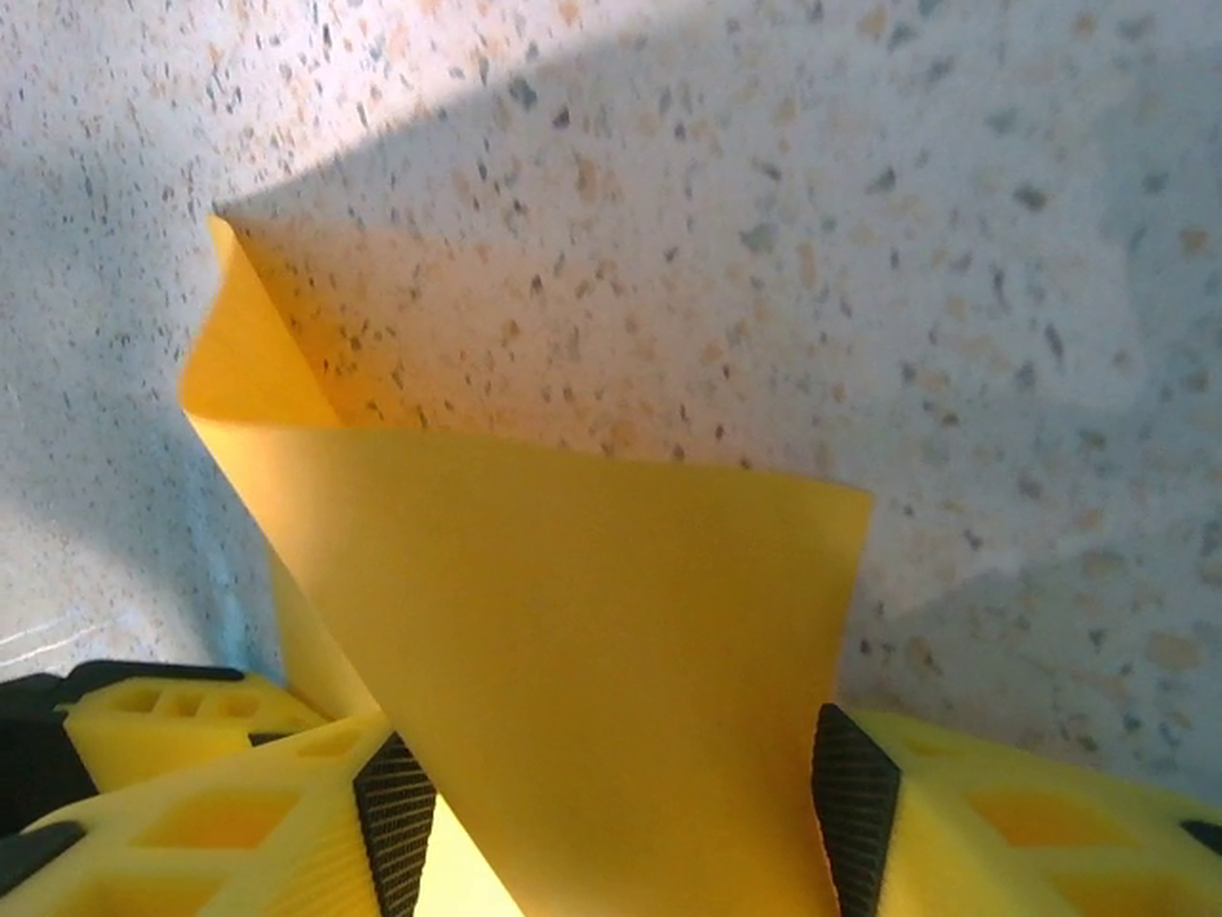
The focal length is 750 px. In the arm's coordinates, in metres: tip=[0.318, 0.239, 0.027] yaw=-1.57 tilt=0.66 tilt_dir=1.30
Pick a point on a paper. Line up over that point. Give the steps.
Paper: pixel (596, 640)
Spot straight below the gripper: (624, 743)
Gap right in the image ≈ 0.002 m
Gap up in the image ≈ 0.019 m
Image right, in the arm's axes = (cos(yaw), sin(yaw)) = (cos(-1.57), sin(-1.57)) = (0.001, -1.000)
Image up, in the arm's axes = (-sin(yaw), cos(yaw)) = (1.000, 0.001)
Move = gap right × image right + gap up × image up = 0.002 × (0.001, -1.000) + 0.019 × (1.000, 0.001) = (0.019, -0.002) m
New position = tip + move = (0.318, 0.239) + (0.019, -0.002) = (0.337, 0.237) m
Distance to move = √(0.019² + (-0.002)²) = 0.019 m
Lined up before moving (within 0.02 m)? 0.019 < 0.02, so yes
